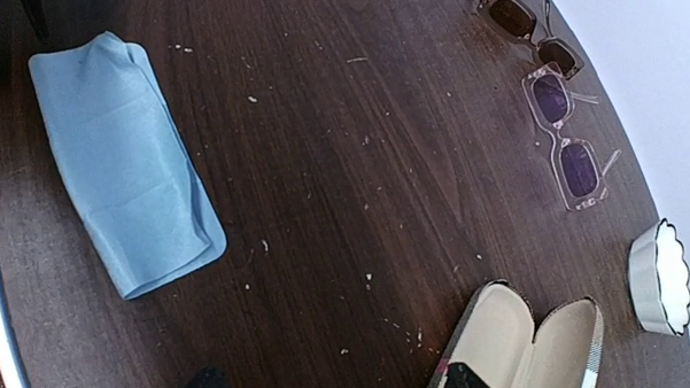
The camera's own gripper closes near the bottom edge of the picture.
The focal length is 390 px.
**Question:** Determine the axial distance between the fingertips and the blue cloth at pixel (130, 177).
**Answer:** 9.7 centimetres

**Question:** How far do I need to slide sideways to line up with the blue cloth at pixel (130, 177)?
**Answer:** Left 9.9 centimetres

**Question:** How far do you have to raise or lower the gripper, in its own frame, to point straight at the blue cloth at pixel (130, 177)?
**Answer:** Up 1.7 centimetres

